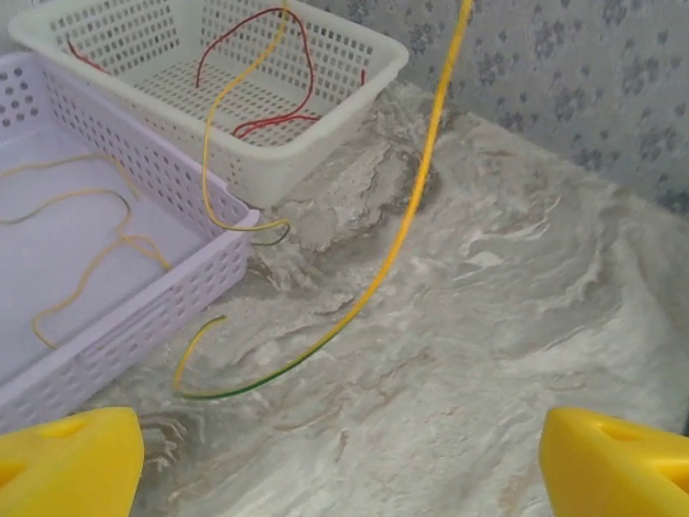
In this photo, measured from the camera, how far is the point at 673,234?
55.7cm

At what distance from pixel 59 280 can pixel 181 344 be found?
4.83 inches

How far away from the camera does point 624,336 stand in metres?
0.455

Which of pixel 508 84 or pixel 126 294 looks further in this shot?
pixel 508 84

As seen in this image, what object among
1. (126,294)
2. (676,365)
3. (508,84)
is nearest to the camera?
(126,294)

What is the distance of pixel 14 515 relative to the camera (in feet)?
0.197

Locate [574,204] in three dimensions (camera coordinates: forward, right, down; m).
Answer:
(0.570, 0.261, -0.061)

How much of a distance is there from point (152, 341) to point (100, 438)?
31.9 centimetres

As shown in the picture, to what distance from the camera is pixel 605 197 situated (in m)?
0.586

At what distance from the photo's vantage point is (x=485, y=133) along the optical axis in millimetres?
644

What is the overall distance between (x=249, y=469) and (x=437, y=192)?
1.138ft

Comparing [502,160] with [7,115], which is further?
[502,160]

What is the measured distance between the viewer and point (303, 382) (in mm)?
386

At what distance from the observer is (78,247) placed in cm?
43.7

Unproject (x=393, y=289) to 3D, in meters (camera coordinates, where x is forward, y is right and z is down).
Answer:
(0.457, 0.044, 0.028)

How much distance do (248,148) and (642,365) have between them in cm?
38.2

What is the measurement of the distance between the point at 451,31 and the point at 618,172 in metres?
0.298

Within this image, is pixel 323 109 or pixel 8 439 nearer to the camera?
pixel 8 439

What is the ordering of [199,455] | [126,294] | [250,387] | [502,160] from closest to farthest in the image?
[199,455], [250,387], [126,294], [502,160]

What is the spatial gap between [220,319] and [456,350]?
0.198m

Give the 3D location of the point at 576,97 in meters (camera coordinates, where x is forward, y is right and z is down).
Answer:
(0.646, 0.299, -0.208)

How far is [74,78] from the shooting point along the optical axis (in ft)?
1.537

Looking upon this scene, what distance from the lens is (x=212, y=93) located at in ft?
2.016
